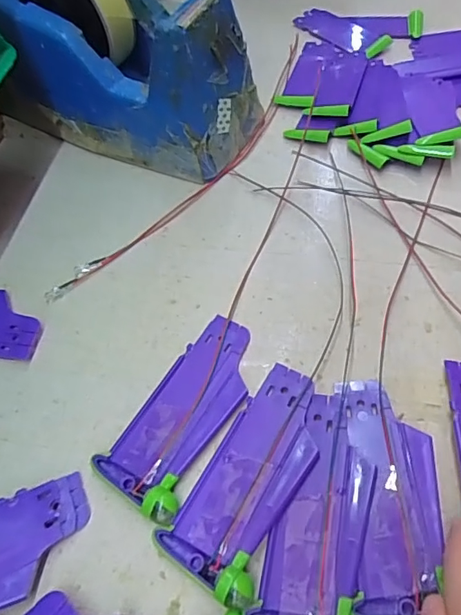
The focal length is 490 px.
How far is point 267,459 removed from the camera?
0.209 meters

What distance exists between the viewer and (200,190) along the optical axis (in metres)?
0.302

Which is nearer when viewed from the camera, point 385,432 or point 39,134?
point 385,432

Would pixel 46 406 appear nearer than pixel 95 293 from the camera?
Yes

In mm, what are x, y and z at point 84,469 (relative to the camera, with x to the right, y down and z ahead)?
(-63, 70, 224)

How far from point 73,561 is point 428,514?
0.463 feet

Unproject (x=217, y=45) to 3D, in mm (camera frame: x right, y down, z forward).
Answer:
(-7, -142, 258)

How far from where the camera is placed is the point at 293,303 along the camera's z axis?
252 mm

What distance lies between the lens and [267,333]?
0.244 meters

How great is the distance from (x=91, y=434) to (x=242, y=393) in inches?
2.80

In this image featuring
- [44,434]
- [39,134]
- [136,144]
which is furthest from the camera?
[39,134]

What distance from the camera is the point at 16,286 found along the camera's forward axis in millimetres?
278

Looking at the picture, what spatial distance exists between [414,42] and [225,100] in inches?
6.70

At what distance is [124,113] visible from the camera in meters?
0.287

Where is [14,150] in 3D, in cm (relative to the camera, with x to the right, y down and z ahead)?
(-14.7, -10.8, 34.1)

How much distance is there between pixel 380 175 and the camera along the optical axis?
288 mm

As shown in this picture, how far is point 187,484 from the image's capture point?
8.44 inches

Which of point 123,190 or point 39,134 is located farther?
point 39,134

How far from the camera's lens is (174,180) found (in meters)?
0.308

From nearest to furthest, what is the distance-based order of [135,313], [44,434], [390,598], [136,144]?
[390,598]
[44,434]
[135,313]
[136,144]

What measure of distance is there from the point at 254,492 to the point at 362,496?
0.043m

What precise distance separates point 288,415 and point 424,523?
0.220ft
